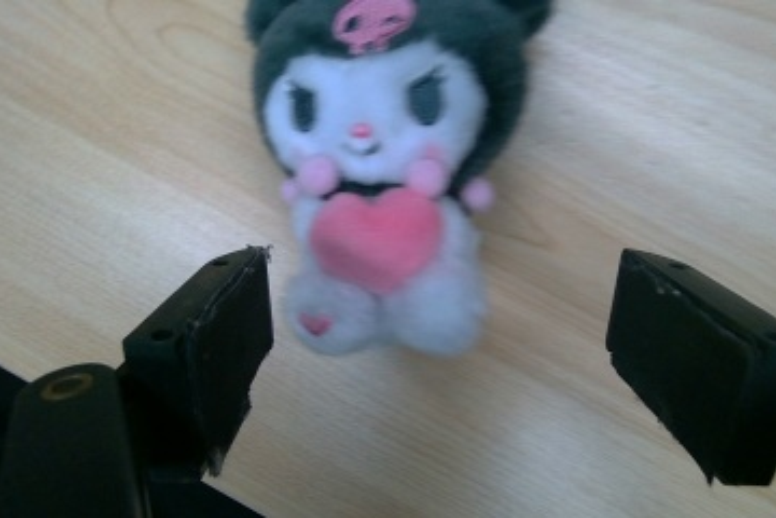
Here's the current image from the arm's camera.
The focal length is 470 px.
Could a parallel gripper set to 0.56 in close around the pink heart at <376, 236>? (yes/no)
No
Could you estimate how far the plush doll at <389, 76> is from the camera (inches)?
~4.2 in
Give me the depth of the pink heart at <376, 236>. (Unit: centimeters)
~10.6 cm
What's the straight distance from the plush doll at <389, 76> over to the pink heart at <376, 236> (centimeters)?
~3.7 cm
